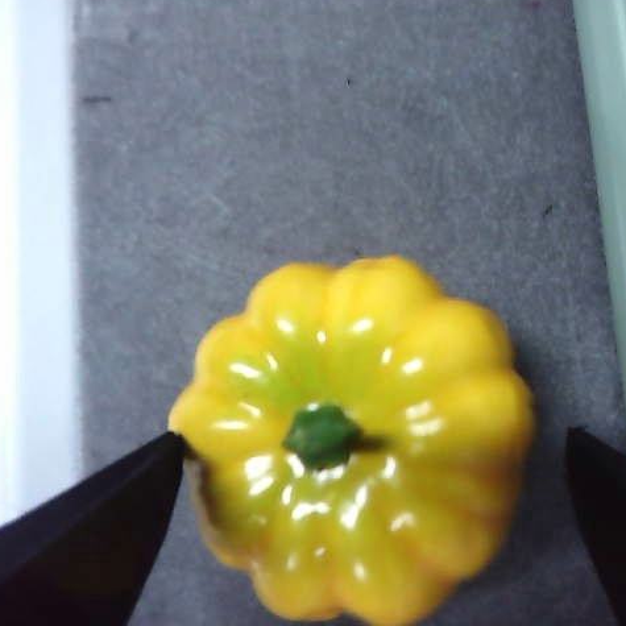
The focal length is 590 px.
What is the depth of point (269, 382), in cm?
11.1
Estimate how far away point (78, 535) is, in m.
0.087
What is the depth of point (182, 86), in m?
0.184
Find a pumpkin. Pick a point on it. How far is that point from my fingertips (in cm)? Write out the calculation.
Where the fingertips would meet: at (378, 450), depth ≈ 12.3 cm
Pumpkin: at (355, 435), depth ≈ 10.2 cm
Forward = object depth - fingertip depth = 10.2 - 12.3 = -2.1 cm
Right of the fingertips ≈ -0.4 cm
Down from the fingertips ≈ -0.8 cm
Straight-line distance = √(forward² + right² + down²) = √((-2.1)² + (-0.4)² + (-0.8)²) = 2.3 cm
